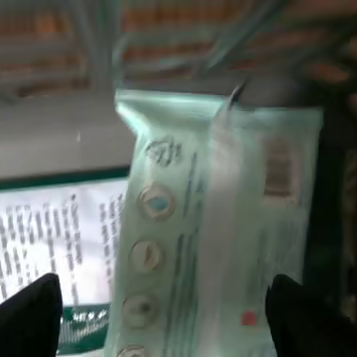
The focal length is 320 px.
- How far are the tips of the gripper jaws from the green packet at x=210, y=200?
Options: 3.4 in | 2.2 in | 1.4 in
- 1.4 in
